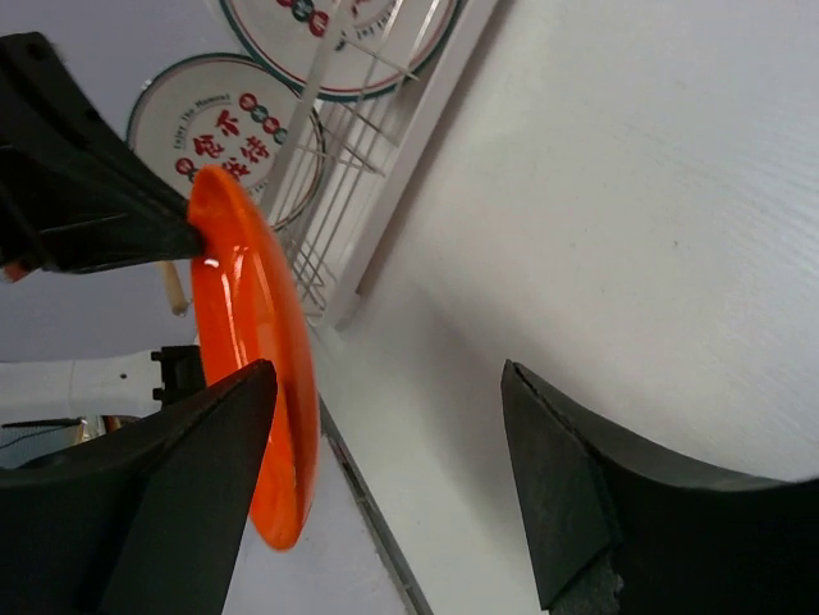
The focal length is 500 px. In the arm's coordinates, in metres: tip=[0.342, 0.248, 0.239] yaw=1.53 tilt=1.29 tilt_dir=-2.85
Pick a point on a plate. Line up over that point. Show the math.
Plate: pixel (279, 32)
Going straight down, the gripper lands at: (677, 407)
Offset right in the image ≈ -0.185 m
Offset up in the image ≈ 0.279 m
Image right, in the arm's axes = (cos(yaw), sin(yaw)) = (cos(1.53), sin(1.53)) = (0.041, 0.999)
Image up, in the arm's axes = (-sin(yaw), cos(yaw)) = (-0.999, 0.041)
Move = offset right × image right + offset up × image up = -0.185 × (0.041, 0.999) + 0.279 × (-0.999, 0.041) = (-0.286, -0.173) m
Target = tip + move = (0.342, 0.248) + (-0.286, -0.173) = (0.056, 0.075) m
Distance to move = √((-0.286)² + (-0.173)²) = 0.334 m
Lined up to begin with (within 0.02 m)? 0.334 ≥ 0.02, so no
